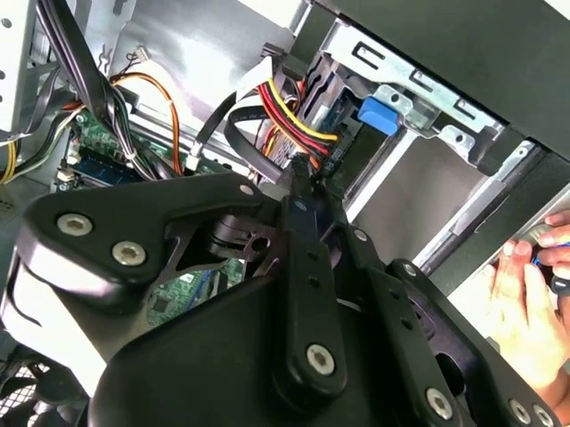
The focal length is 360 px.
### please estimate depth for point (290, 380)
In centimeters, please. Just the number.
6.0

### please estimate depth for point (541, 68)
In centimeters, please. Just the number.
12.6

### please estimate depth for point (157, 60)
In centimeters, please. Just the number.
28.3

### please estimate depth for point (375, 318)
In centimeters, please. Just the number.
8.5

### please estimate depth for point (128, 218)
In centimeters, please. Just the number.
7.7

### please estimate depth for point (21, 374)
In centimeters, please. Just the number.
33.1

